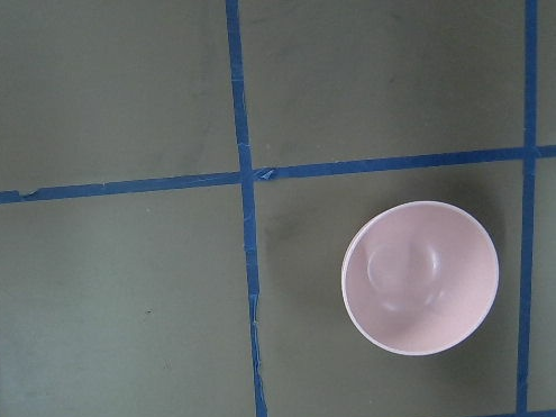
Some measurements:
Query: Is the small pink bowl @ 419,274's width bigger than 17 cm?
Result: nope
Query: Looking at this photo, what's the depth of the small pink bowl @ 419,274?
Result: 436 mm
